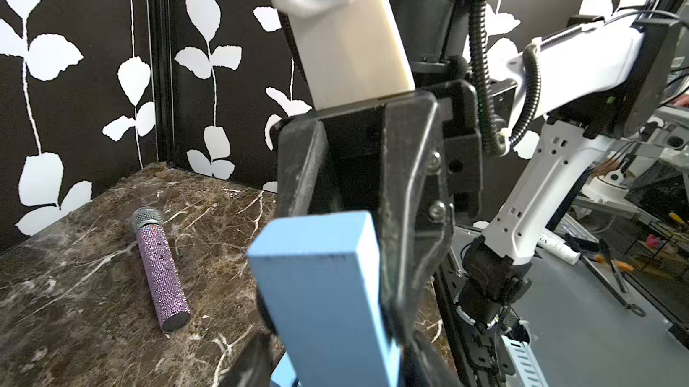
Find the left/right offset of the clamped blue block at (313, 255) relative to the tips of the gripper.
0.5 cm left
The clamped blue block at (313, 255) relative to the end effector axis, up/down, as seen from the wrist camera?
4.6 cm up
